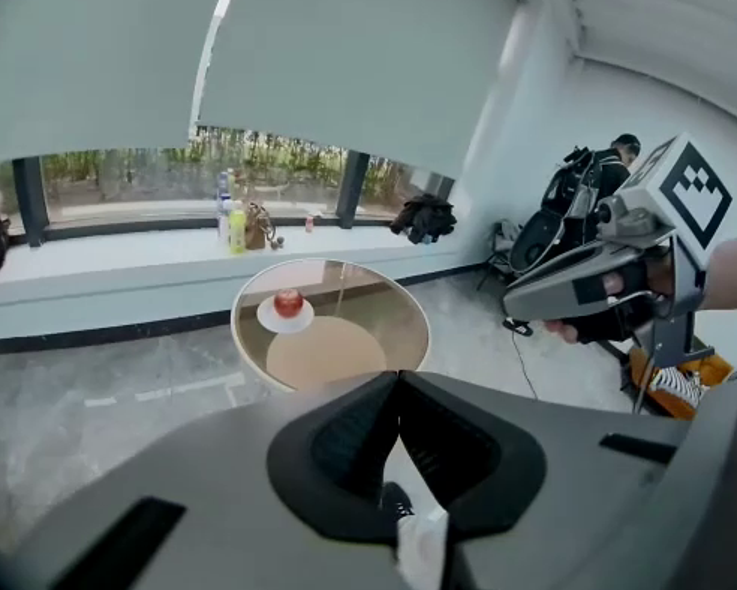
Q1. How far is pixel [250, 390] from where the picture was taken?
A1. 95.7 cm.

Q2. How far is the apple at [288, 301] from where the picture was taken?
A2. 63.9 cm.

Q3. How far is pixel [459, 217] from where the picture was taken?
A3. 188.9 cm.

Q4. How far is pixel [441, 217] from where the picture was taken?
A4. 172.2 cm.

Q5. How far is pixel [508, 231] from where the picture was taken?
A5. 212.7 cm.

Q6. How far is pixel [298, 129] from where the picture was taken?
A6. 93.2 cm.

